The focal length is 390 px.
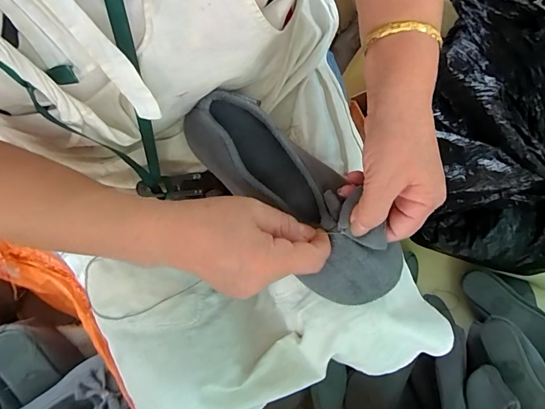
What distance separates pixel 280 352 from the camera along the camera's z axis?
41.4 centimetres

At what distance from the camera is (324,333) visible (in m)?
0.355

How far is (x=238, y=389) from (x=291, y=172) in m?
0.220

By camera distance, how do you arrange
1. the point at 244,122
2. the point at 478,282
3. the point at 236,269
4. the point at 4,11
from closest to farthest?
the point at 4,11, the point at 236,269, the point at 244,122, the point at 478,282

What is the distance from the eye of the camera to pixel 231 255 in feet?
0.901

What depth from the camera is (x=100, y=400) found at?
0.563 m

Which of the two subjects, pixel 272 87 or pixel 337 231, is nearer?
pixel 337 231

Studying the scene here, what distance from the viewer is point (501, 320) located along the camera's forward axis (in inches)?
24.87

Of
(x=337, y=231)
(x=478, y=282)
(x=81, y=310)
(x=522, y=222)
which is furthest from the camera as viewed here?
(x=478, y=282)

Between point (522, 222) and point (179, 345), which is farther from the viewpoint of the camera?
point (522, 222)

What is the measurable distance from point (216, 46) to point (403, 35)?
134mm

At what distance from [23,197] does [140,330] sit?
17.0cm

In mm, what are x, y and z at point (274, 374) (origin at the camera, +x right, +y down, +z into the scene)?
(3, 177, 405)

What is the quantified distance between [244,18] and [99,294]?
29.8 centimetres

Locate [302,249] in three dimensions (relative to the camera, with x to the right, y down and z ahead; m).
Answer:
(0.024, 0.034, 0.290)

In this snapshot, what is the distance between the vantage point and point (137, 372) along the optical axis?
0.382 metres

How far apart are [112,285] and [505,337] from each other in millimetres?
616

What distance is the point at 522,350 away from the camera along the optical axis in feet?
1.994

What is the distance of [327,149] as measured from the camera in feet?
1.299

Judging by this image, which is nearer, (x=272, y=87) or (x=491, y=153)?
(x=272, y=87)

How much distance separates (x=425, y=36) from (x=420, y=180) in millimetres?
104

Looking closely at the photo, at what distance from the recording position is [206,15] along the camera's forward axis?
9.18 inches

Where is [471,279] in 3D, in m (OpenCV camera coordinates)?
(0.394, 0.148, 0.732)
